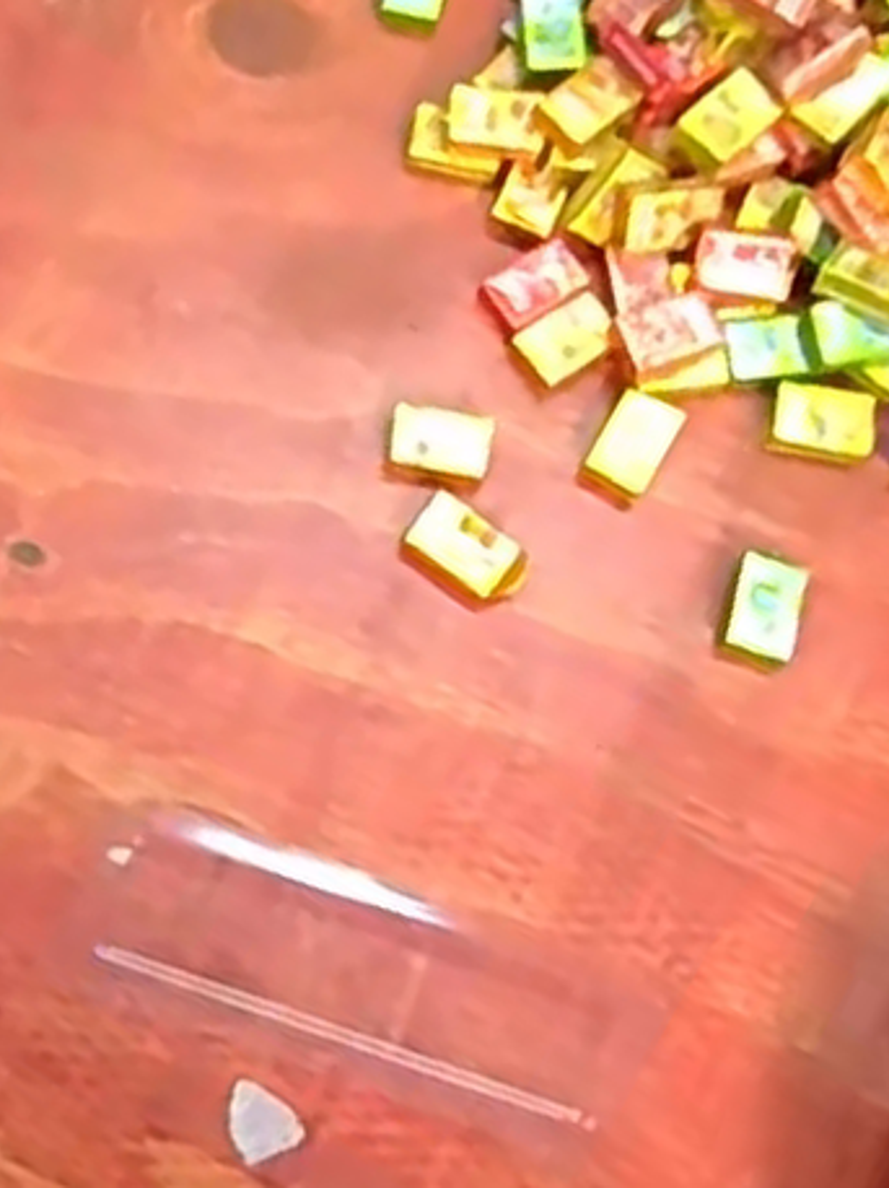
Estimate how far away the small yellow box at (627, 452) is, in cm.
41.7
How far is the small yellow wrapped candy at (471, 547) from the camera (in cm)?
40.9
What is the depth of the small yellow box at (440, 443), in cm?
41.5
